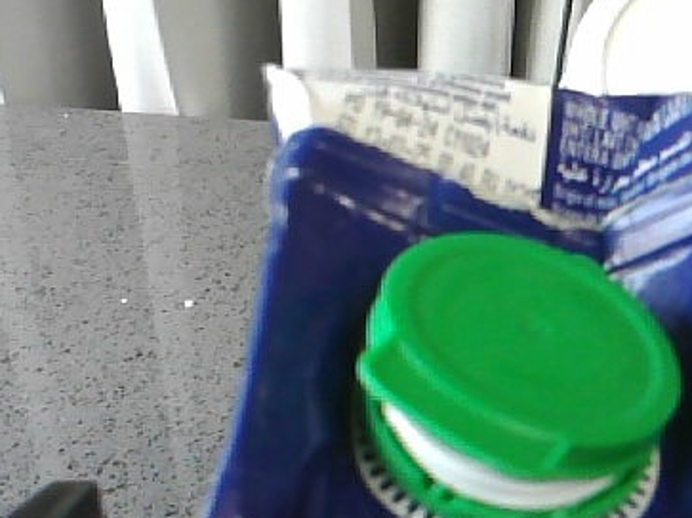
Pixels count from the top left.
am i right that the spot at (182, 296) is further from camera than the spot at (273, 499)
yes
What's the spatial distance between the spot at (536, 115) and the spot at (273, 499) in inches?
roughly 2.5 in
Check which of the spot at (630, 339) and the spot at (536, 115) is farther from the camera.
I think the spot at (536, 115).
